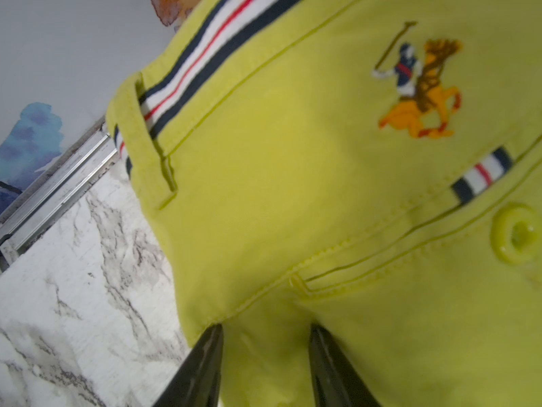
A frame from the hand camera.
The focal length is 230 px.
Input: The spot at pixel <285, 71> is how far from the camera? In centimeters, please. Leave out the unit.
Output: 7.6
Input: Please report the distance between the lens and the spot at pixel <148, 276>. In centimeters, please. Leave out the unit.
Output: 13.4
Input: From where this photo was taken, how far away is the spot at pixel <318, 278>? In centimeters, please. Leave out the unit.
Output: 7.6
